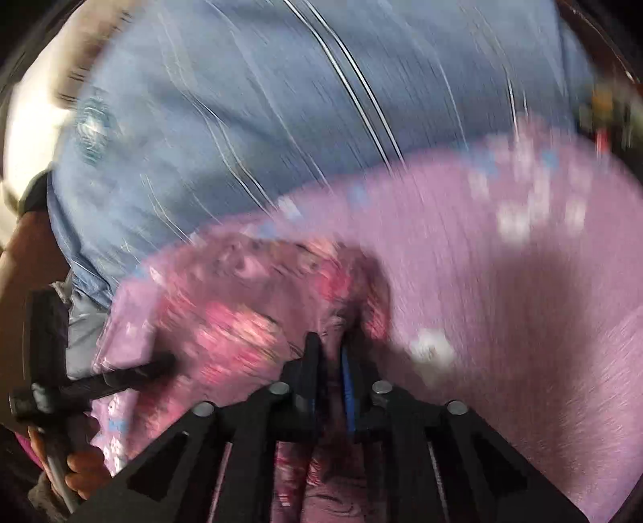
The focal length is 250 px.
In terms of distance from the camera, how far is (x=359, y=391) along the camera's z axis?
0.078 m

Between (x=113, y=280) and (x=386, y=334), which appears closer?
(x=386, y=334)

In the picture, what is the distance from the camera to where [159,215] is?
0.291m

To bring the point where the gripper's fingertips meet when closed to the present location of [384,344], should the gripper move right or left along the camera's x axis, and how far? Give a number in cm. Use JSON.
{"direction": "right", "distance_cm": 2.9}

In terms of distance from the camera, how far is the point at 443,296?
0.119 meters

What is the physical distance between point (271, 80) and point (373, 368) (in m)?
0.235

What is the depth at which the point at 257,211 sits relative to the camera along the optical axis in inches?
10.65

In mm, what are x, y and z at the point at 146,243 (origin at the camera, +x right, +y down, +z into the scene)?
(-297, -51, 328)

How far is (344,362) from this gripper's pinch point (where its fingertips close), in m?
0.033

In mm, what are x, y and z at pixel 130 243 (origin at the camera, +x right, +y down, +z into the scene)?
(-345, -55, 335)

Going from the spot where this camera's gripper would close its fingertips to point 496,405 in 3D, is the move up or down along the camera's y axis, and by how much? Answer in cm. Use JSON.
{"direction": "down", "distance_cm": 2.0}

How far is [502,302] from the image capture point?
0.099m

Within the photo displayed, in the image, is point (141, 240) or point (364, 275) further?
point (141, 240)

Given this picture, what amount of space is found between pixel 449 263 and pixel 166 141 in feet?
1.058

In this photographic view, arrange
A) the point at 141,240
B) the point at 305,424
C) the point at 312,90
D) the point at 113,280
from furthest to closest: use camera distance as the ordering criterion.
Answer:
the point at 113,280 > the point at 141,240 > the point at 312,90 > the point at 305,424

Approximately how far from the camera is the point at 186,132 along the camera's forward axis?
21.5cm

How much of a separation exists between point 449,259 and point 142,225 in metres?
0.410

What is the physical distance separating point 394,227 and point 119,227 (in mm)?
450

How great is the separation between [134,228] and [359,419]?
0.430 metres

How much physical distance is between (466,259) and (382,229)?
6.5cm

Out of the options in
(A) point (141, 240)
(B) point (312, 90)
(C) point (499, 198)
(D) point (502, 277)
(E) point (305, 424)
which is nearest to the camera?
(E) point (305, 424)

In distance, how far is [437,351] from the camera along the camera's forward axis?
0.106 meters

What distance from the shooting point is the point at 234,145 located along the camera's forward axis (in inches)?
8.51

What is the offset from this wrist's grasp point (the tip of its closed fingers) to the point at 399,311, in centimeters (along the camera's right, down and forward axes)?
(3.9, -1.6, 0.0)

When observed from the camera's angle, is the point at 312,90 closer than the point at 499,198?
No

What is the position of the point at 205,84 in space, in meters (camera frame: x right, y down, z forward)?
(-0.123, -0.194, 0.174)

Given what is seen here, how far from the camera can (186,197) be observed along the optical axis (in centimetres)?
26.6
